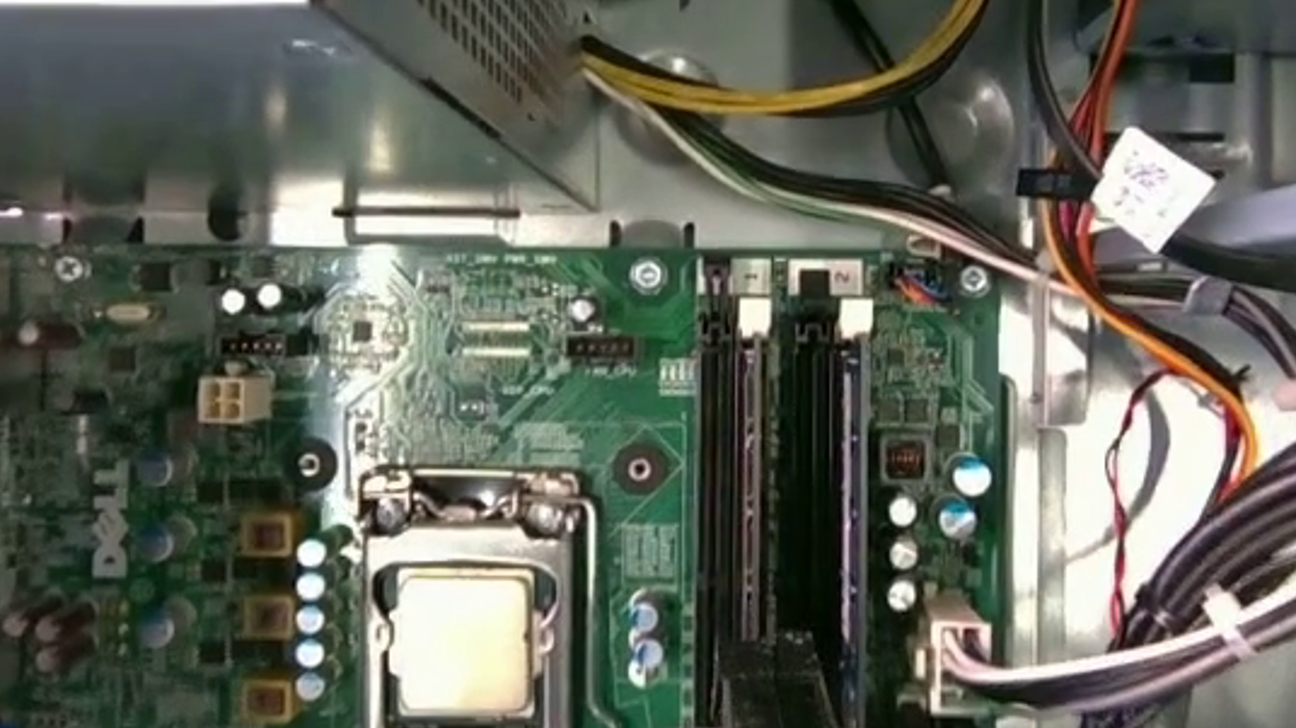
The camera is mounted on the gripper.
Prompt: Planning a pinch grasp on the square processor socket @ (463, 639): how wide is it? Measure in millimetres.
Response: About 31 mm, judging by the image.

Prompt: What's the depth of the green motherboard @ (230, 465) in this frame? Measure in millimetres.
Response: That's 215 mm.

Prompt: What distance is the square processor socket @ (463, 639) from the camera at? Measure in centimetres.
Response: Roughly 20.8 cm.

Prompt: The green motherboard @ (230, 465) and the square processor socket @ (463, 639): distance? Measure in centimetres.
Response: Roughly 6.6 cm in a straight line.

